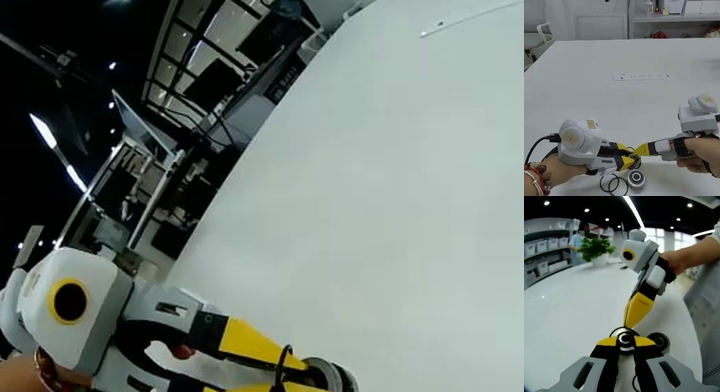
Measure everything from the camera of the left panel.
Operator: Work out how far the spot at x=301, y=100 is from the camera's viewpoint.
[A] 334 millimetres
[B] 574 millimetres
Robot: B
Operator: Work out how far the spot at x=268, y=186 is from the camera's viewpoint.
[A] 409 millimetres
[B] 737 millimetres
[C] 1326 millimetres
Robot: A
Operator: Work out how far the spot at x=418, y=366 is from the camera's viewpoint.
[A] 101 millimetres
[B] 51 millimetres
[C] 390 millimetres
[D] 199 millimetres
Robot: A
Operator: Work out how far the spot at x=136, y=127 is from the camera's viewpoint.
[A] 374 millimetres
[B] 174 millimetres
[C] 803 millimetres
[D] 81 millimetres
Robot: C
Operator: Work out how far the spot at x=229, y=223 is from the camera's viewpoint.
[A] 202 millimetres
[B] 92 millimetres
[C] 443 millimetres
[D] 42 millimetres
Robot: C
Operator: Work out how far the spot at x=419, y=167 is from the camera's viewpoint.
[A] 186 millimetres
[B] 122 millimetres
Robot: A
